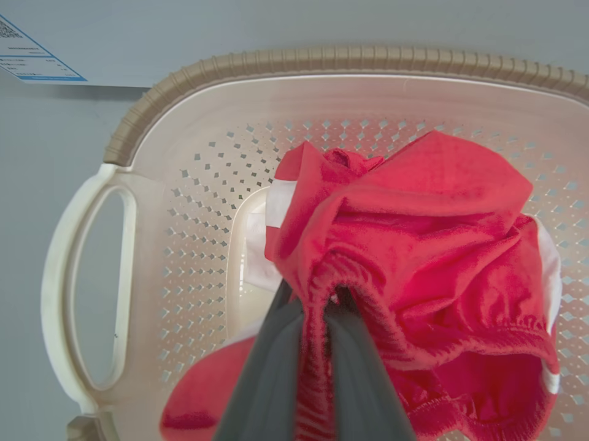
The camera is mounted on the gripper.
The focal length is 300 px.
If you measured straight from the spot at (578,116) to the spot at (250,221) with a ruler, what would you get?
21.4 cm
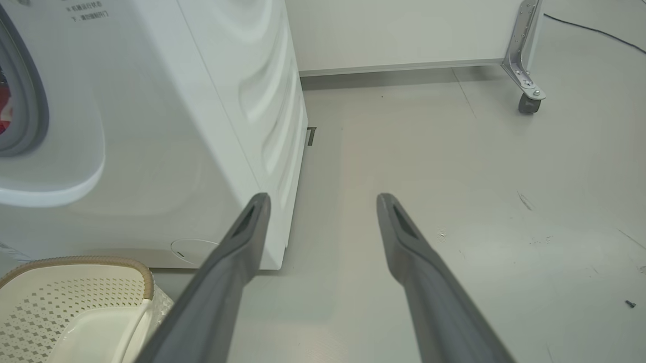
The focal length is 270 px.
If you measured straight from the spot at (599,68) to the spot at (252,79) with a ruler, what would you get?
112.1 cm
